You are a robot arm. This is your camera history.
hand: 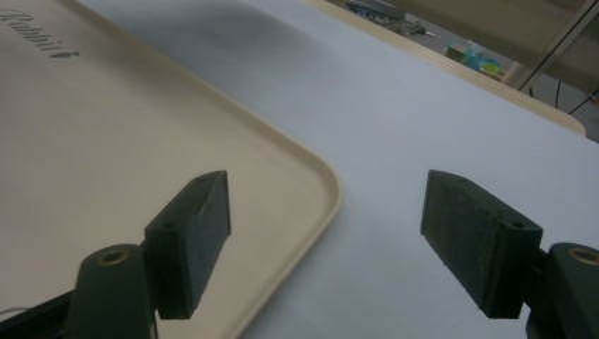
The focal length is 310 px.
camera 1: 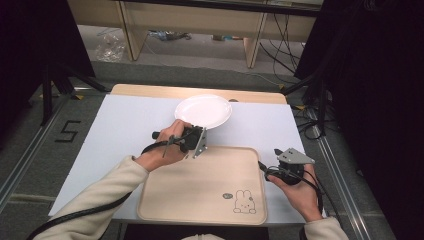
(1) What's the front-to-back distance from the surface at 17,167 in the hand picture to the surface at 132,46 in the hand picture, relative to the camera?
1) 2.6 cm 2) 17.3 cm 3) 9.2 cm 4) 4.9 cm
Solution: 3)
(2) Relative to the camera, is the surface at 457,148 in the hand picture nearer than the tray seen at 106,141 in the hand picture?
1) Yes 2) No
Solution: 2)
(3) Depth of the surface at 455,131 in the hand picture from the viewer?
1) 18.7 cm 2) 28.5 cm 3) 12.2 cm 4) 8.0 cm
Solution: 2)
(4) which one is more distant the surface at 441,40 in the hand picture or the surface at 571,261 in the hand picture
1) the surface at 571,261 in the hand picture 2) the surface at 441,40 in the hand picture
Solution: 2)
